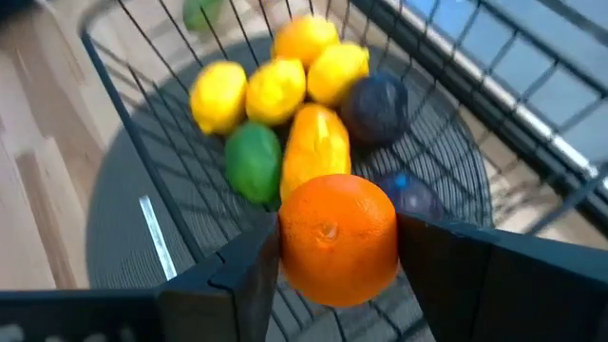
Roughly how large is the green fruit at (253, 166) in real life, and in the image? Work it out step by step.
True size ≈ 6.8 cm
Edges: (253, 122), (253, 201)
Size in pixels = 201 - 122 = 79 px
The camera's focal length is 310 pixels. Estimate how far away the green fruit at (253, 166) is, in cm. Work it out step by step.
Distance = focal length * true size / size in pixels = 310 * 6.8 / 79 = 26.7 cm
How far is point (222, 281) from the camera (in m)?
0.060
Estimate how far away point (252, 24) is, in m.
0.373
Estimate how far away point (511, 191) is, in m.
0.273
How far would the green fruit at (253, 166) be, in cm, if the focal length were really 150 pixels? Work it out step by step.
Distance = focal length * true size / size in pixels = 150 * 6.8 / 79 = 12.9 cm
